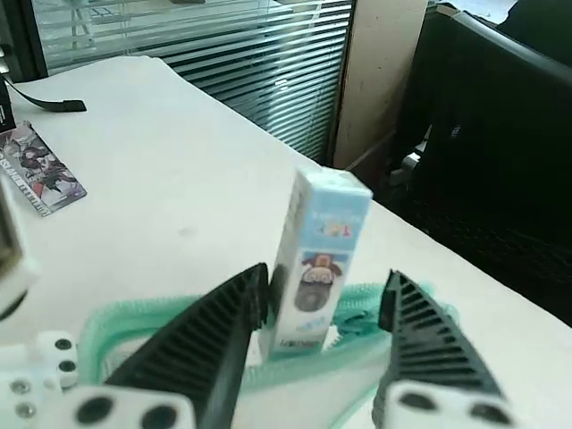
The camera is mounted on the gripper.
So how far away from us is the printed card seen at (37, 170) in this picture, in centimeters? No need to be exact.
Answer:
About 41 centimeters from the camera.
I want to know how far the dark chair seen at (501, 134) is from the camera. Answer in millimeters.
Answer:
The dark chair seen at (501, 134) sits about 578 millimeters away.
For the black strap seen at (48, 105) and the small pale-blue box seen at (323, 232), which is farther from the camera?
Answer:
The more distant is the black strap.
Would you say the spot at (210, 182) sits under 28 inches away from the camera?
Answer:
yes
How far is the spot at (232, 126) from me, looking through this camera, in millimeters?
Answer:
Estimated at 553 millimeters.
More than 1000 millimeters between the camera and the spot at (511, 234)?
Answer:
no
